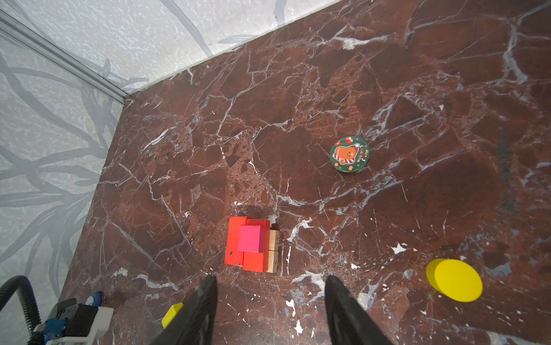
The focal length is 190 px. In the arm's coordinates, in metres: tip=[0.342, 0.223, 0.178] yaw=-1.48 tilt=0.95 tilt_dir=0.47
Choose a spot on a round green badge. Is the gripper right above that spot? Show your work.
Round green badge: pixel (349, 156)
Where the gripper would land: (330, 269)
Gap right in the image: about 0.042 m
Gap up in the image: about 0.128 m
Image right, in the arm's axes = (cos(yaw), sin(yaw)) = (cos(-1.48), sin(-1.48)) = (0.091, -0.996)
Image up, in the arm's axes = (-sin(yaw), cos(yaw)) = (0.996, 0.091)
Move = gap right * image right + gap up * image up = 0.042 * (0.091, -0.996) + 0.128 * (0.996, 0.091) = (0.131, -0.030) m
Target = tip + move = (0.342, 0.223) + (0.131, -0.030) = (0.473, 0.193) m
Length of the move = sqrt(0.131^2 + (-0.030)^2) = 0.134 m
Lined up (within 0.02 m)? 0.134 >= 0.02, so no
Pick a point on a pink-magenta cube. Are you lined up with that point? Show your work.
Pink-magenta cube: pixel (251, 233)
Where the gripper would land: (330, 269)
Gap right in the image: about -0.083 m
Gap up in the image: about 0.040 m
Image right, in the arm's axes = (cos(yaw), sin(yaw)) = (cos(-1.48), sin(-1.48)) = (0.091, -0.996)
Image up, in the arm's axes = (-sin(yaw), cos(yaw)) = (0.996, 0.091)
Move = gap right * image right + gap up * image up = -0.083 * (0.091, -0.996) + 0.040 * (0.996, 0.091) = (0.032, 0.086) m
Target = tip + move = (0.342, 0.223) + (0.032, 0.086) = (0.374, 0.309) m
Length of the move = sqrt(0.032^2 + 0.086^2) = 0.092 m
Lined up (within 0.02 m)? 0.092 >= 0.02, so no
